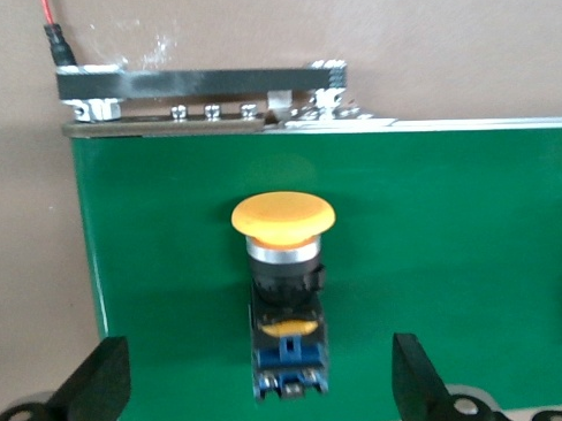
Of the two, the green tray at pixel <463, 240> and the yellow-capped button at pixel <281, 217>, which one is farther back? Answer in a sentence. Out of the green tray at pixel <463, 240> and the yellow-capped button at pixel <281, 217>, the one further from the camera is the green tray.
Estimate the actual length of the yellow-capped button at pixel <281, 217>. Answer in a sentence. In the real world, the longest dimension of the yellow-capped button at pixel <281, 217> is about 4.0 centimetres.
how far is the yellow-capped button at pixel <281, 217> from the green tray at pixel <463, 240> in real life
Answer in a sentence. The real-world distance between the green tray at pixel <463, 240> and the yellow-capped button at pixel <281, 217> is approximately 8.9 centimetres.
